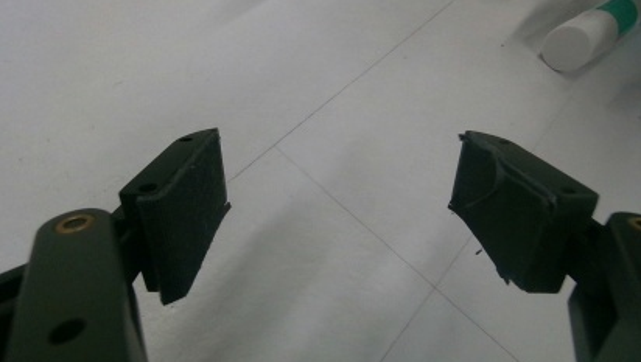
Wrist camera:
**Question:** Looking at this photo, is the spot at [59, 254] or the spot at [125, 78] farther from where the picture was taken?
A) the spot at [125, 78]
B) the spot at [59, 254]
**Answer:** A)

**Question:** Along the viewing direction, how far away is the spot at [450, 19]?
A) 0.208 m
B) 0.071 m
C) 0.102 m
D) 0.145 m
**Answer:** A)

**Question:** Let me know whether the spot at [268, 300] is farther from the camera than 0.2 m.
A) Yes
B) No
**Answer:** B)

**Question:** Next, the distance between the spot at [125, 78] and the spot at [388, 210].
A) 0.210 m
B) 0.141 m
**Answer:** B)

**Question:** What's the camera depth reading for the spot at [30, 126]?
A) 0.146 m
B) 0.083 m
C) 0.255 m
**Answer:** A)

**Question:** Tell me the distance between the camera and the spot at [388, 210].
A) 0.428 m
B) 0.086 m
C) 0.251 m
D) 0.147 m
**Answer:** D)

